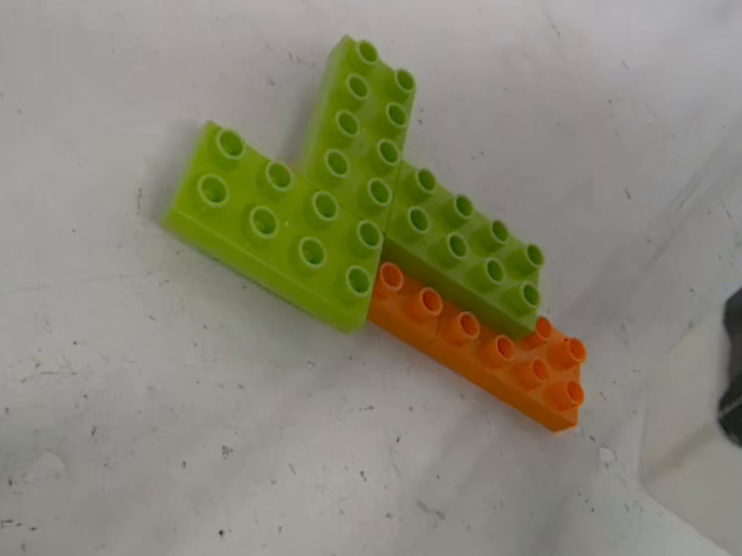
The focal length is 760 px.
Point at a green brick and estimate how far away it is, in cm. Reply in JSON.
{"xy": [447, 240], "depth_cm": 24.5}
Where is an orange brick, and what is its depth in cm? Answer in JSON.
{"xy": [530, 372], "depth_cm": 25.3}
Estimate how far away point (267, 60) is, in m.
0.261
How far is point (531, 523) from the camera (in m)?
0.250
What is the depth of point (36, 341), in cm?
18.7
